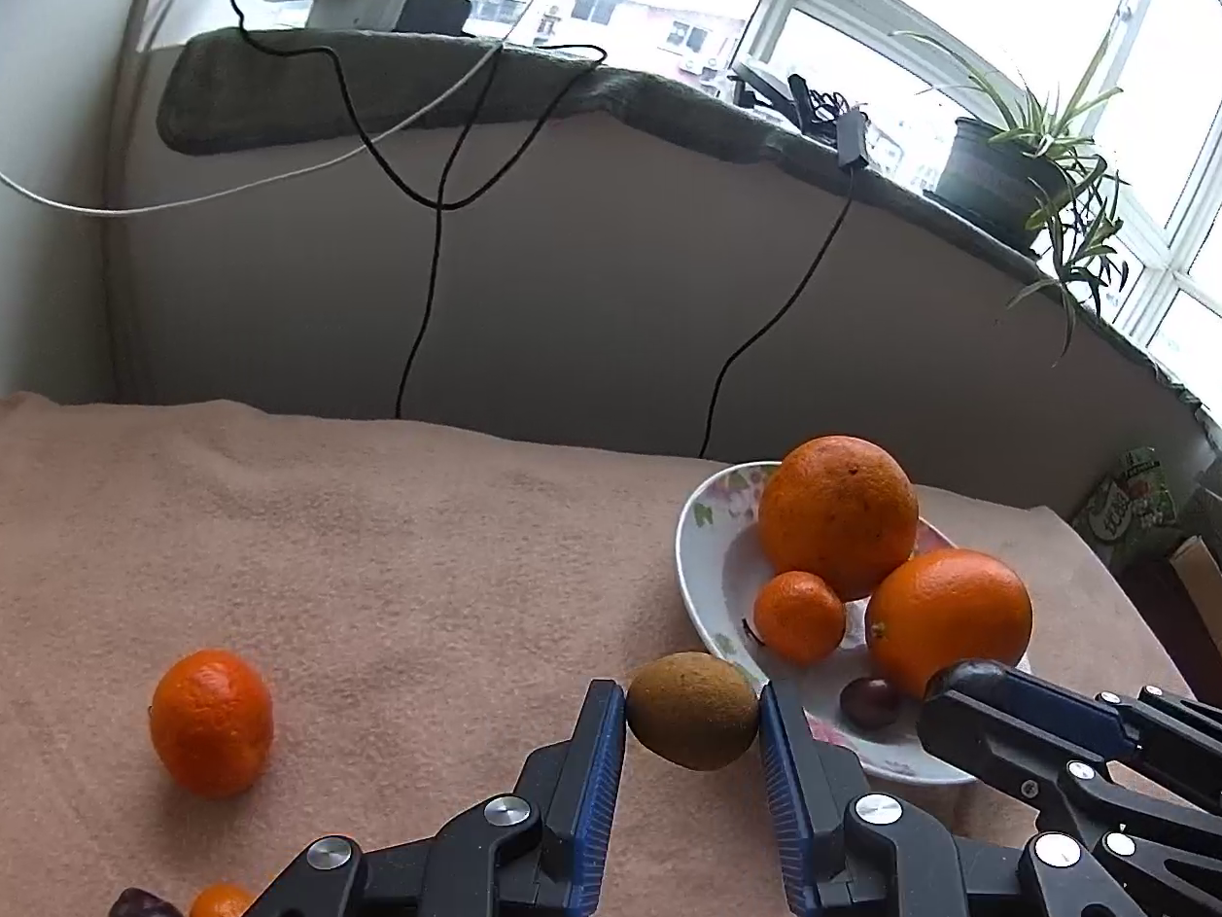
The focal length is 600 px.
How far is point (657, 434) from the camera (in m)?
0.47
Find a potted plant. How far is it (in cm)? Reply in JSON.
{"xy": [1041, 171], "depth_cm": 39.7}
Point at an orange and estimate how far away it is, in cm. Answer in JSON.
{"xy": [836, 513], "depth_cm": 23.4}
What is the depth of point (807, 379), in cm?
48.4
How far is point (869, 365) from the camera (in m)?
0.49
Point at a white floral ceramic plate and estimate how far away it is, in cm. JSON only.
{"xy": [722, 566], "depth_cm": 24.4}
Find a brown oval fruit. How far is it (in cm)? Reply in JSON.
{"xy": [690, 702], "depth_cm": 11.5}
